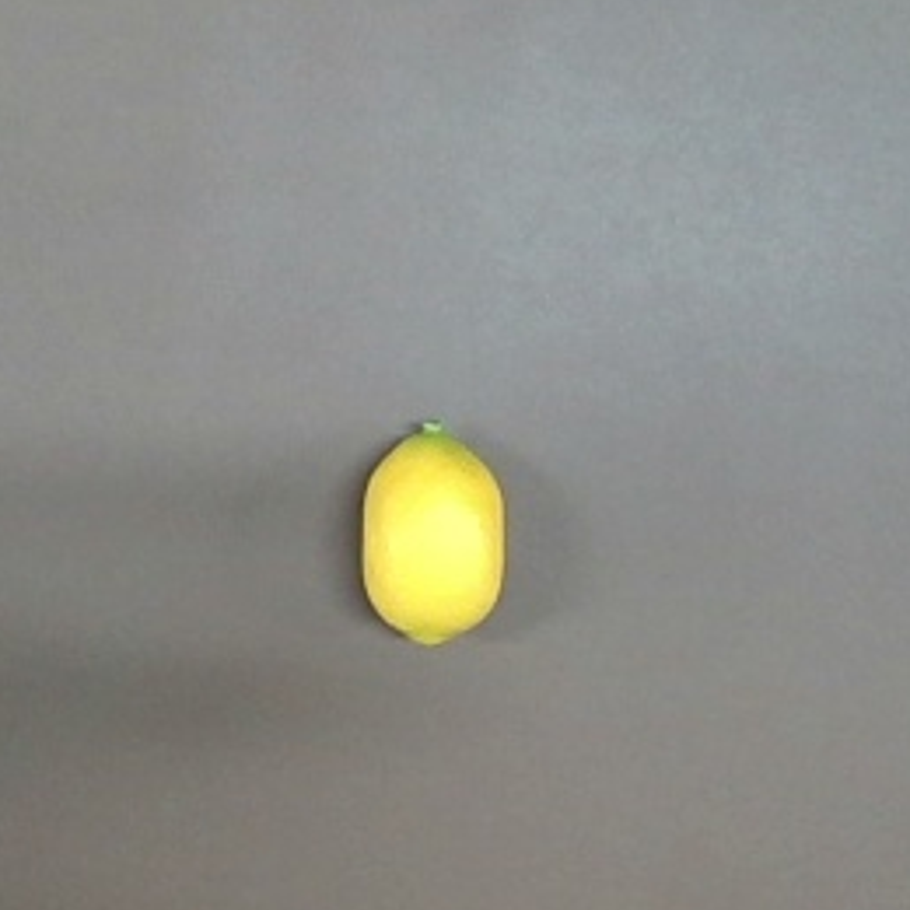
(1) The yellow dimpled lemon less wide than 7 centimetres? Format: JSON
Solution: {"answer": true}
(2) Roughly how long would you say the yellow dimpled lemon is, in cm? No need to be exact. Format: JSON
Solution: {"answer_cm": 9}
